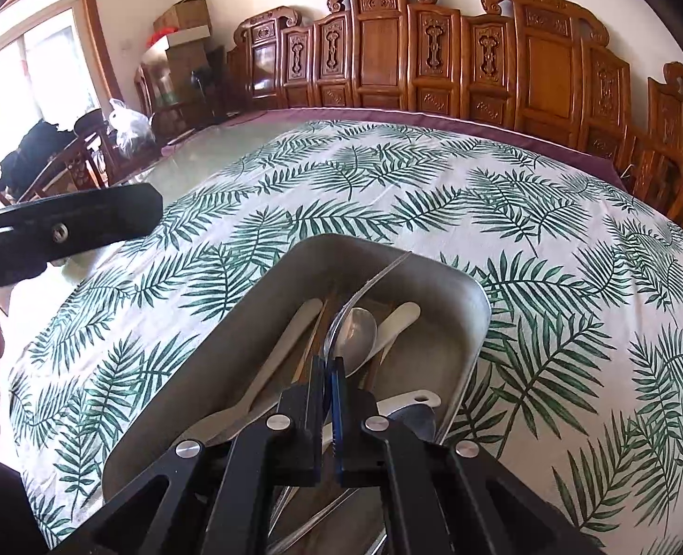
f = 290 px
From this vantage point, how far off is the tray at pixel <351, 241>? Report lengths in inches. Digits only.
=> 7.1
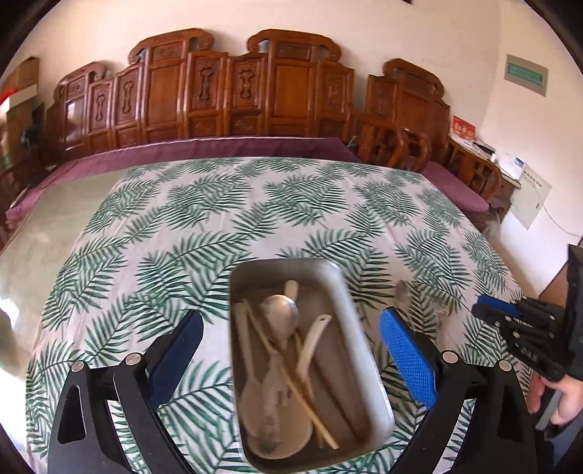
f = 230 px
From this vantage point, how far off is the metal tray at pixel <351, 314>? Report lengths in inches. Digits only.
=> 8.3
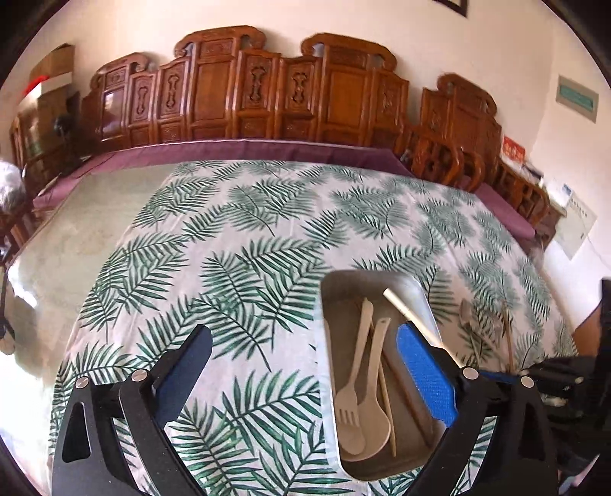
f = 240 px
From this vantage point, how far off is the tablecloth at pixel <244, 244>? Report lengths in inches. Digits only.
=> 13.5
